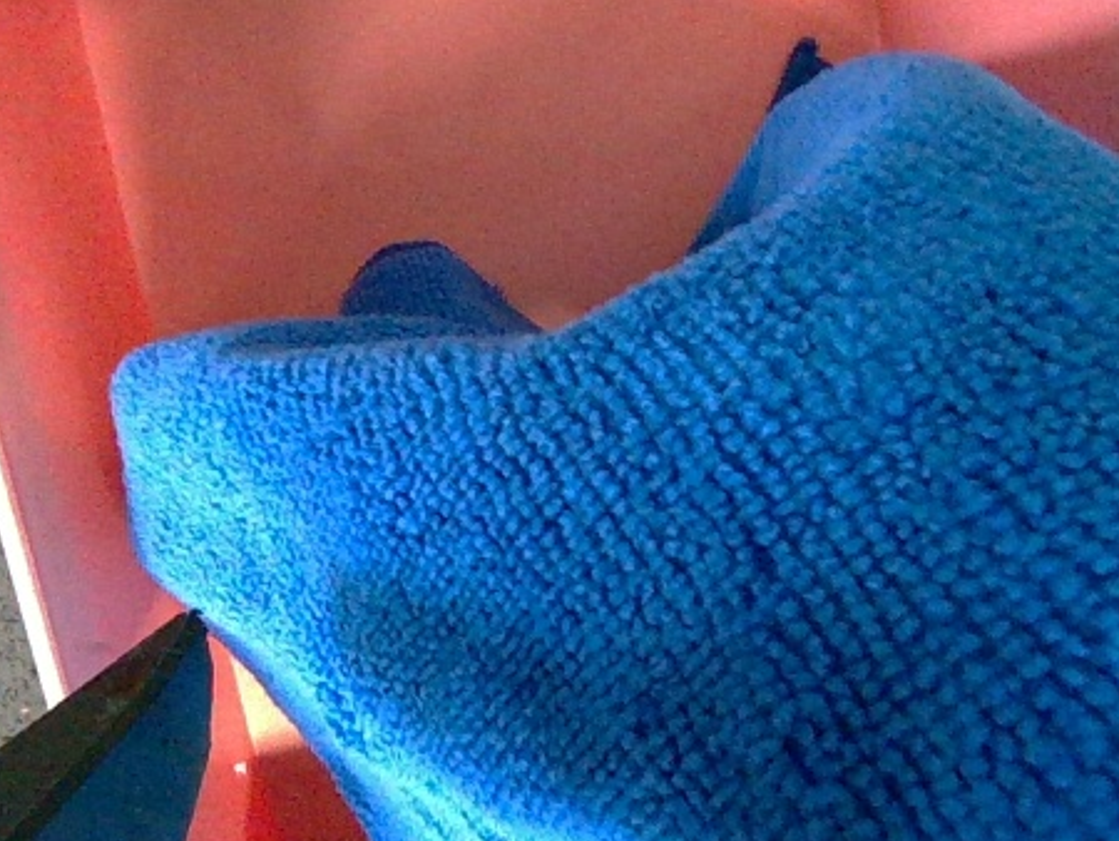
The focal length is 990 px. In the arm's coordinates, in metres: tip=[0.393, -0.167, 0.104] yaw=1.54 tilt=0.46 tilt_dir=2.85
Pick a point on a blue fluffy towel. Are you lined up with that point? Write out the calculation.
Blue fluffy towel: pixel (826, 561)
Where the gripper would land: (603, 647)
Error right in the picture ≈ 0.008 m
Error up in the picture ≈ 0.016 m
Picture right, in the arm's axes = (cos(yaw), sin(yaw)) = (cos(1.54), sin(1.54)) = (0.031, 1.000)
Picture up, in the arm's axes = (-sin(yaw), cos(yaw)) = (-1.000, 0.031)
Move = error right · picture right + error up · picture up = 0.008 · (0.031, 1.000) + 0.016 · (-1.000, 0.031) = (-0.016, 0.008) m
Target = tip + move = (0.393, -0.167) + (-0.016, 0.008) = (0.377, -0.159) m
Distance to move = √((-0.016)² + 0.008²) = 0.018 m
Lined up (within 0.02 m)? 0.018 < 0.02, so yes
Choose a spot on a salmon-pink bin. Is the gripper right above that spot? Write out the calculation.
Salmon-pink bin: pixel (473, 63)
Where the gripper would land: (603, 647)
Error right in the picture ≈ -0.002 m
Error up in the picture ≈ 0.103 m
Picture right, in the arm's axes = (cos(yaw), sin(yaw)) = (cos(1.54), sin(1.54)) = (0.031, 1.000)
Picture up, in the arm's axes = (-sin(yaw), cos(yaw)) = (-1.000, 0.031)
Move = error right · picture right + error up · picture up = -0.002 · (0.031, 1.000) + 0.103 · (-1.000, 0.031) = (-0.103, 0.001) m
Target = tip + move = (0.393, -0.167) + (-0.103, 0.001) = (0.290, -0.166) m
Distance to move = √((-0.103)² + 0.001²) = 0.103 m
Lined up (within 0.02 m)? 0.103 ≥ 0.02, so no
